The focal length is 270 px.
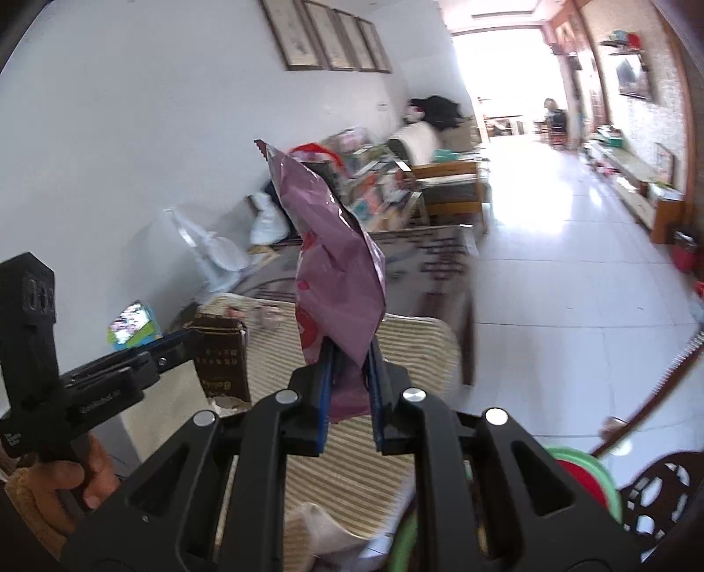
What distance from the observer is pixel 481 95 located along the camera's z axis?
3.52 metres

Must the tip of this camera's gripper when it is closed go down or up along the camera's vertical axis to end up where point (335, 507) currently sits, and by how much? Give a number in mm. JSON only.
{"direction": "down", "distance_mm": 252}

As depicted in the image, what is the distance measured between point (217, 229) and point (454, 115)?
3148 mm

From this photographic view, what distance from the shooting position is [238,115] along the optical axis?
3.375ft

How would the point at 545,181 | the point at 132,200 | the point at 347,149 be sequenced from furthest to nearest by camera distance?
the point at 545,181 > the point at 347,149 > the point at 132,200

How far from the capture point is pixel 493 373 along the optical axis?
3.415 feet

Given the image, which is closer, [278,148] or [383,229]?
[278,148]

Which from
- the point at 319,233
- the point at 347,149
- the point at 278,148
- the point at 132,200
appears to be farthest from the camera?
the point at 347,149

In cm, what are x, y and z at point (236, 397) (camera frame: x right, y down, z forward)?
(-9.1, 9.7, 18.7)

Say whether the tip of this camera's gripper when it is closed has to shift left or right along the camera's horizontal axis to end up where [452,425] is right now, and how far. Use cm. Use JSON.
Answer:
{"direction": "right", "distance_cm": 2.8}

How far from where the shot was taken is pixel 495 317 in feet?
4.23

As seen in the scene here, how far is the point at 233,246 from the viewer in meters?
0.93

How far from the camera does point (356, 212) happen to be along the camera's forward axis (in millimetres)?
1425

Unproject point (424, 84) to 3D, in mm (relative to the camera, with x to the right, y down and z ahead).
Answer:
(988, -2533, 2839)

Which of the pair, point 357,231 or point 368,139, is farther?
point 368,139

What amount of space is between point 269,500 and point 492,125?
567.1cm

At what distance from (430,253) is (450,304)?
0.19 metres

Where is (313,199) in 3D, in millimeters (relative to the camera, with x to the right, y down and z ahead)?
(-17, -35, 121)

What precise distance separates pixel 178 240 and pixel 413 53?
3.50 metres

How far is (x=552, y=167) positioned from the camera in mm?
2620

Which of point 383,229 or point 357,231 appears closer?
point 357,231

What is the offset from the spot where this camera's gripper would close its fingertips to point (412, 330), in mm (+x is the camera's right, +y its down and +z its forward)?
(108, 58, 327)

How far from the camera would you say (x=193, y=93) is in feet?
2.66

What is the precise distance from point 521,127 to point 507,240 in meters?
3.79

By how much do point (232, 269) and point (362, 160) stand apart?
1181 mm

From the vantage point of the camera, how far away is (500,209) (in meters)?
2.17

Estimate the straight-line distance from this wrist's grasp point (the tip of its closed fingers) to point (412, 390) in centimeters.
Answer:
5.2
